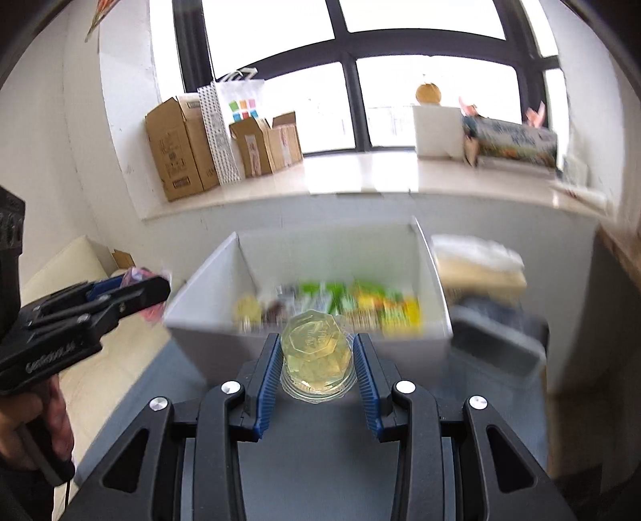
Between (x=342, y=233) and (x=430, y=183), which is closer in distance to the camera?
(x=342, y=233)

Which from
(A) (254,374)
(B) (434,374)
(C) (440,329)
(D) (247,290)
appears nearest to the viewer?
(A) (254,374)

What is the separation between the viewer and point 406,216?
0.431 m

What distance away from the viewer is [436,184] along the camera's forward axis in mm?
425

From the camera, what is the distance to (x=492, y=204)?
0.351m

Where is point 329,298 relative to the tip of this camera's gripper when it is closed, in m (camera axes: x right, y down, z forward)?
(0.019, -0.003, 0.246)

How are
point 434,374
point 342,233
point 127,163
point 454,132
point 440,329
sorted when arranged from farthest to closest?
point 127,163, point 454,132, point 342,233, point 434,374, point 440,329

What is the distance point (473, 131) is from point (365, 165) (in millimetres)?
349

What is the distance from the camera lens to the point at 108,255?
3.284 feet

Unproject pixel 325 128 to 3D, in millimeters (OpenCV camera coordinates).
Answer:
(39, -617, 894)

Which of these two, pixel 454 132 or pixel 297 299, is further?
pixel 454 132

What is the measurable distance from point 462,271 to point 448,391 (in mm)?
146

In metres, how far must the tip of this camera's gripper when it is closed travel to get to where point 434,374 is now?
0.135

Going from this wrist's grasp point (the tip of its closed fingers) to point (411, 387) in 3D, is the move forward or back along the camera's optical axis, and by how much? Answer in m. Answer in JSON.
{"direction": "back", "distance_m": 0.057}

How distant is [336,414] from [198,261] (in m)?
0.664

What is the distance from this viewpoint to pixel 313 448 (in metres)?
0.208

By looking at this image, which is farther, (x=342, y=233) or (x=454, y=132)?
(x=454, y=132)

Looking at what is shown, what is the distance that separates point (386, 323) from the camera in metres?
0.288

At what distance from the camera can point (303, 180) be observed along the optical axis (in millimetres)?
591

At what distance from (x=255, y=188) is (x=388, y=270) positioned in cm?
43.8

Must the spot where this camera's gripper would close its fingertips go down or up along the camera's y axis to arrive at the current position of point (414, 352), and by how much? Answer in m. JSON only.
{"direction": "down", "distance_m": 0.023}

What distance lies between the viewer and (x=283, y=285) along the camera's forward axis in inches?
16.88

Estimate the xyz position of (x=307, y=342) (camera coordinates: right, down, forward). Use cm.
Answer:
(-0.4, 3.1, 11.7)

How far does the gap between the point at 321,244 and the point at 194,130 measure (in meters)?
0.693

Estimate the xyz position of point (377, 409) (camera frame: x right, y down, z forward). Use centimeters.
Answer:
(1.9, 4.1, 6.7)

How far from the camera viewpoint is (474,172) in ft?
1.585

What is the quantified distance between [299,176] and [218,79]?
834 mm
